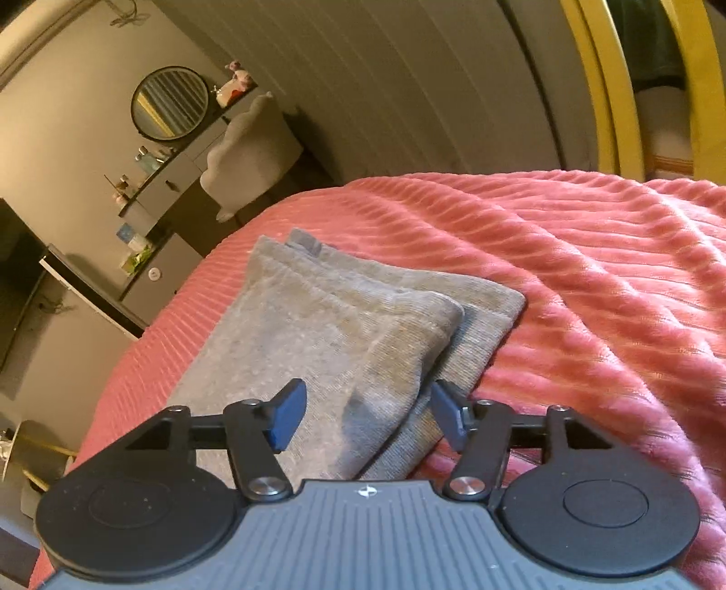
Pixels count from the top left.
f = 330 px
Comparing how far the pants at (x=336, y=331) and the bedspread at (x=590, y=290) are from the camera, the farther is the pants.
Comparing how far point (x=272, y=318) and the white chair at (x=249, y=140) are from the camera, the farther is the white chair at (x=249, y=140).
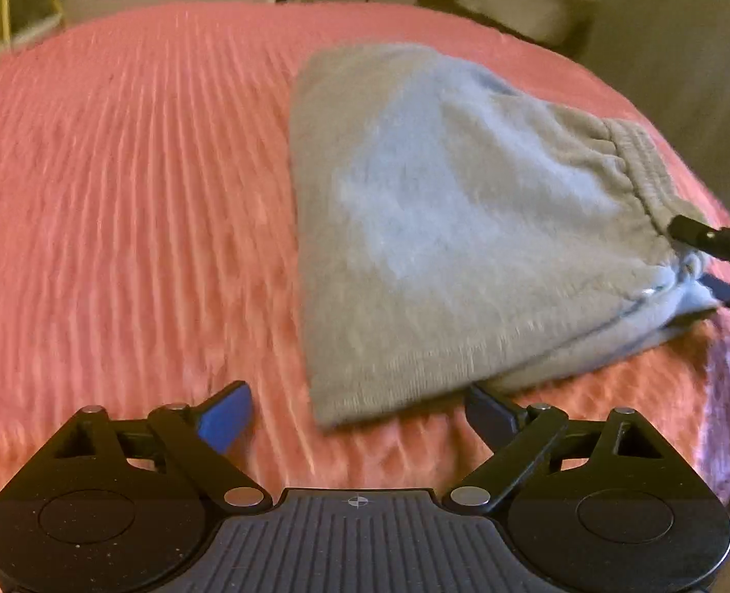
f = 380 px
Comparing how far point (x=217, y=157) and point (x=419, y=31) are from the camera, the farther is point (x=419, y=31).
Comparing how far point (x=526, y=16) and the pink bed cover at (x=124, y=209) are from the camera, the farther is point (x=526, y=16).
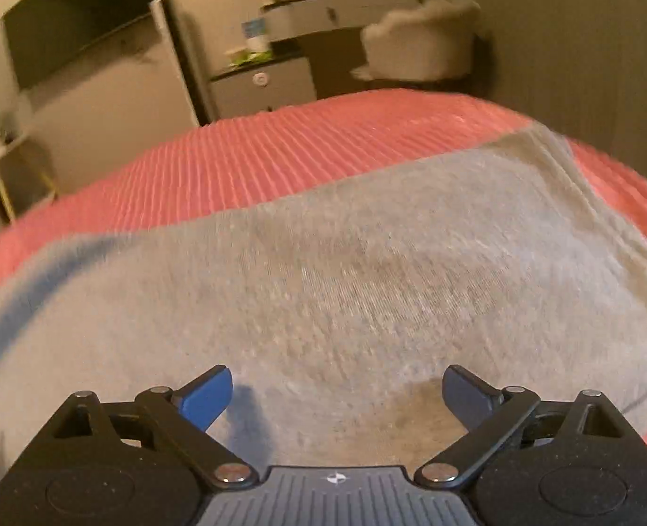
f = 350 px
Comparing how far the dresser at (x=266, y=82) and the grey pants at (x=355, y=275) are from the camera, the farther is the dresser.
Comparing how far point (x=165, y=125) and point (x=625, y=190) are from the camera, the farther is point (x=165, y=125).
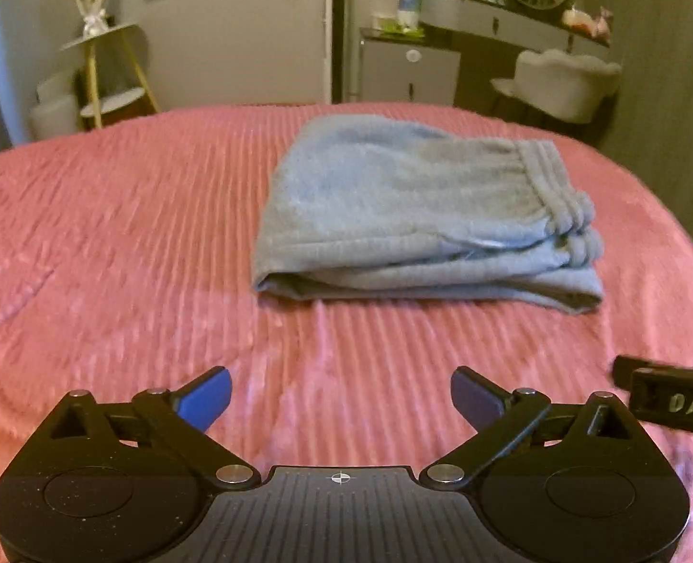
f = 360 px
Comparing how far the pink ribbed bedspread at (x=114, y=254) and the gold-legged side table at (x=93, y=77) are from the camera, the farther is the gold-legged side table.
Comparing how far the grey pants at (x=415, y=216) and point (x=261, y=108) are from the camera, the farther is point (x=261, y=108).
